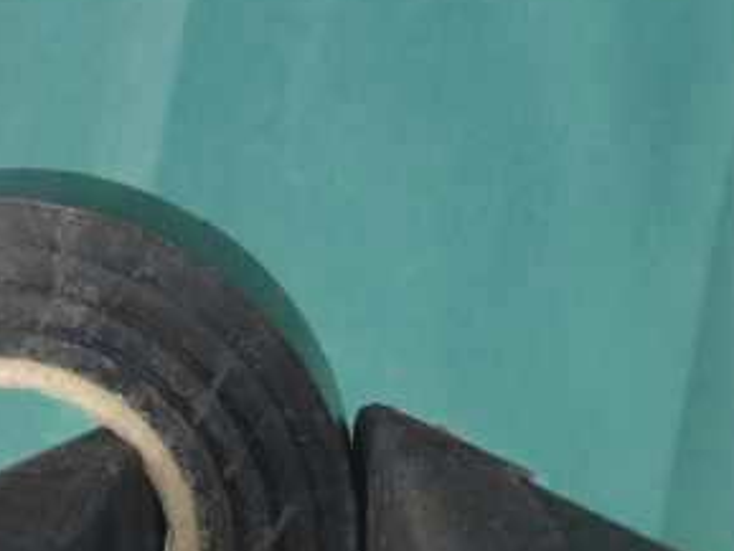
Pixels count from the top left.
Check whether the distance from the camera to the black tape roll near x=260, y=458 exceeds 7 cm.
yep
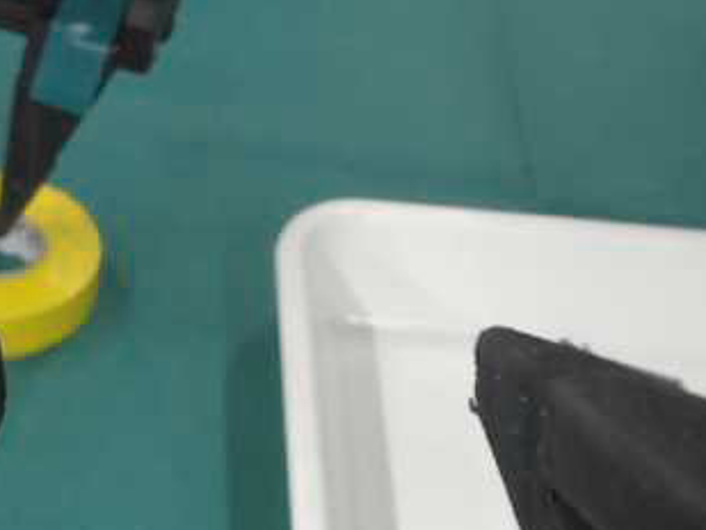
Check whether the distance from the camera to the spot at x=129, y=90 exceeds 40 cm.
yep
